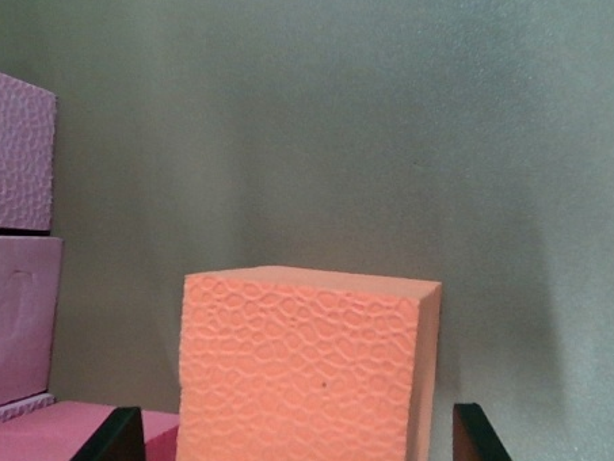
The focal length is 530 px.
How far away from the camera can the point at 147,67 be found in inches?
8.49

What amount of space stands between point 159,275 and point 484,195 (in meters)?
0.125

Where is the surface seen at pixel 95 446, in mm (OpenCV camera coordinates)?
(-50, 51, 128)

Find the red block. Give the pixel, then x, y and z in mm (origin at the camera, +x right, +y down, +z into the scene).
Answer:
[45,452], at (-80, 68, 165)

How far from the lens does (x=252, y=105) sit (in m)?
0.199

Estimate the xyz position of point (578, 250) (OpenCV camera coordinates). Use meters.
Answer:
(0.085, 0.006, 0.161)

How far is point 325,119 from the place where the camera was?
0.190 m

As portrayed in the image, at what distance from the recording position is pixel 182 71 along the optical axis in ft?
0.690

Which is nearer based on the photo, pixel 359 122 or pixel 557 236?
pixel 557 236

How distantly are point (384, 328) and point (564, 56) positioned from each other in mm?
114

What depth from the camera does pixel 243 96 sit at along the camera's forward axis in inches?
7.90

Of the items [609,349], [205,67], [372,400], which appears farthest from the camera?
[205,67]

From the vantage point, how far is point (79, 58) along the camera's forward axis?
0.745ft

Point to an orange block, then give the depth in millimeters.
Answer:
[304,410], 119 millimeters

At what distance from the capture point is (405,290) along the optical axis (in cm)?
13.4

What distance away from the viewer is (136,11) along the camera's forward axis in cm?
21.9

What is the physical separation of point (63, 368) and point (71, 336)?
0.043 feet

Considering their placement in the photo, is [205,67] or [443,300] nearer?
[443,300]

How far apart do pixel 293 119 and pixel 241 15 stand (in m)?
0.048
